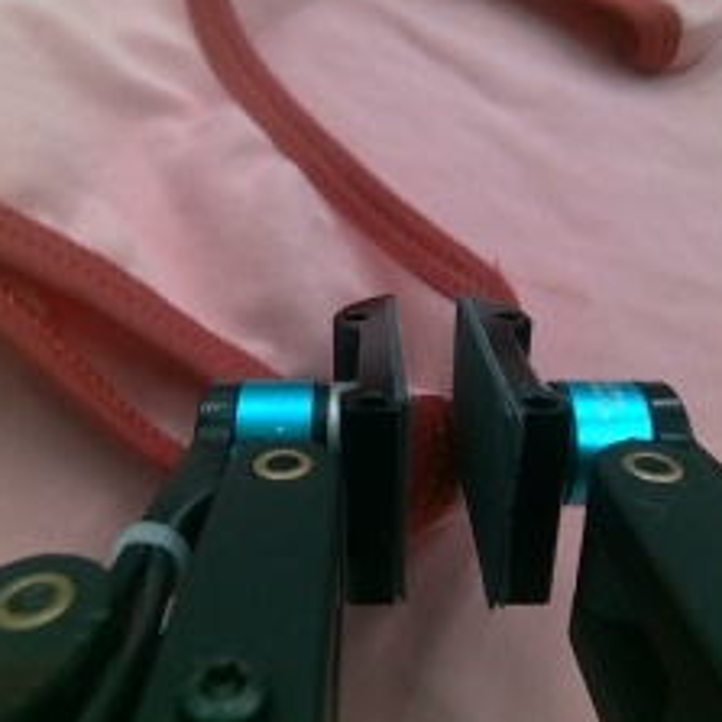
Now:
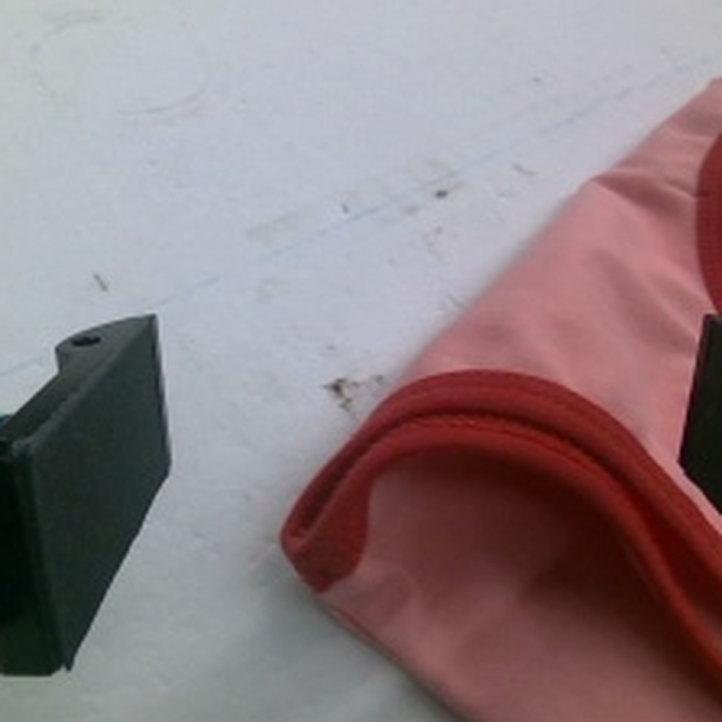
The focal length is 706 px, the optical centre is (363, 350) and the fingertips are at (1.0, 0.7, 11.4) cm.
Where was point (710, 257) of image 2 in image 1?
[196, 1]
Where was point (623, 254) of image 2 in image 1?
[72, 13]
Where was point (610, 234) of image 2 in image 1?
out of view
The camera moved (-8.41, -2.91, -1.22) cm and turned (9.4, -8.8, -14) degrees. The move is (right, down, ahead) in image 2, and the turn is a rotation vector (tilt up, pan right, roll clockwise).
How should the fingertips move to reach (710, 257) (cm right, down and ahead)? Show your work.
Match in image 1: (196, 1)
Lens distortion: small
Without the rotation = (196, 1) rotated by (-9.4, 8.8, 14) degrees = (382, 124)
Disparity in x = 382 - 710 = -328 px
Pixels from centre = 382 - 363 = 19 px
Depth = (focal length * move right - pixels from centre * move ahead) / disparity = (706 * (-8.41) - 19 * (-1.22)) / (-328) = (-5937.46 - (-23.18)) / (-328) = -5914.28 / (-328) = 18.0 cm
Right of the camera = (x - centre x) * depth / focal length = (710 - 363) * 18.0 / 706 = 8.8 cm
Down from the camera = (y - centre y) * depth / focal length = (257 - 350) * 18.0 / 706 = -2.4 cm
Offset = (right, down, depth) - fingertips = (8.8, -2.4, 18.0) - (1.0, 0.7, 11.4) = (7.8, -3.1, 6.6) cm
Between the fingers? no
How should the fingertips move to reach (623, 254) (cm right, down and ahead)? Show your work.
Match in image 1: (72, 13)
Lens distortion: small
Without the rotation = (72, 13) rotated by (-9.4, 8.8, 14) degrees = (272, 115)
Disparity in x = 272 - 623 = -351 px
Pixels from centre = 272 - 363 = -91 px
Depth = (focal length * move right - pixels from centre * move ahead) / disparity = (706 * (-8.41) - (-91) * (-1.22)) / (-351) = (-5937.46 - 111.02) / (-351) = -6048.48 / (-351) = 17.2 cm
Right of the camera = (x - centre x) * depth / focal length = (623 - 363) * 17.2 / 706 = 6.3 cm
Down from the camera = (y - centre y) * depth / focal length = (254 - 350) * 17.2 / 706 = -2.3 cm
Offset = (right, down, depth) - fingertips = (6.3, -2.3, 17.2) - (1.0, 0.7, 11.4) = (5.3, -3.0, 5.8) cm
Between the fingers? no
